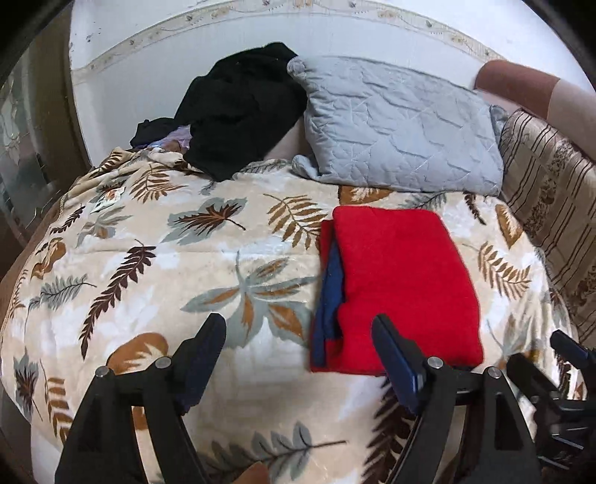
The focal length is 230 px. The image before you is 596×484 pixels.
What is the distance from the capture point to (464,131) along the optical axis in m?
0.404

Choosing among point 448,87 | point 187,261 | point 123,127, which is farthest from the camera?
point 123,127

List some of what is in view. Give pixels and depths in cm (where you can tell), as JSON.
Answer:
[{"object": "leaf-patterned blanket", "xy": [149, 261], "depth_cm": 30.0}, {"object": "brown striped cushion", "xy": [551, 209]}, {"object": "red garment", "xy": [399, 283], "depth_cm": 23.7}, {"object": "grey quilted pillow", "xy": [399, 123], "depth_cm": 39.9}]

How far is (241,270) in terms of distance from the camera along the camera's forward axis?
0.988 feet

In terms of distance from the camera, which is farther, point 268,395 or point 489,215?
point 489,215

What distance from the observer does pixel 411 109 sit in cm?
39.7

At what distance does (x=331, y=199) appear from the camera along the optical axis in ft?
1.407

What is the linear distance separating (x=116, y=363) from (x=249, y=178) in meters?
0.422

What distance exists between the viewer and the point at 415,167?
40.9cm

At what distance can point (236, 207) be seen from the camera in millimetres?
403

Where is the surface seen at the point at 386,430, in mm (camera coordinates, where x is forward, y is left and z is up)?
(160, -86, -168)

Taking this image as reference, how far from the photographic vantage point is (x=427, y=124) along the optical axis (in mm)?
400

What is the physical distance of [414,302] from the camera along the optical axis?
21.7 cm

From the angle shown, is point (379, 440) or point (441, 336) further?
point (441, 336)

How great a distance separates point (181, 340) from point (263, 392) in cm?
10.8

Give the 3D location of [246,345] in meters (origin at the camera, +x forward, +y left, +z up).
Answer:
(0.230, 0.055, -0.096)

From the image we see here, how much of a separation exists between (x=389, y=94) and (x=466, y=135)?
23.1cm

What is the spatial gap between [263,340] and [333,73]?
21.09 inches
